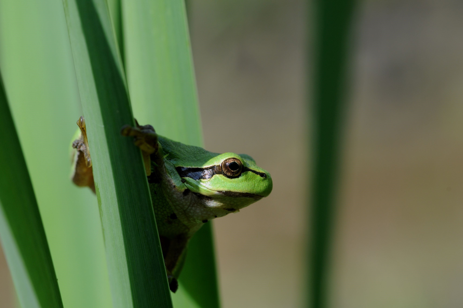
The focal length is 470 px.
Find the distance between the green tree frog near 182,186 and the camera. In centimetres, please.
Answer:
7.4
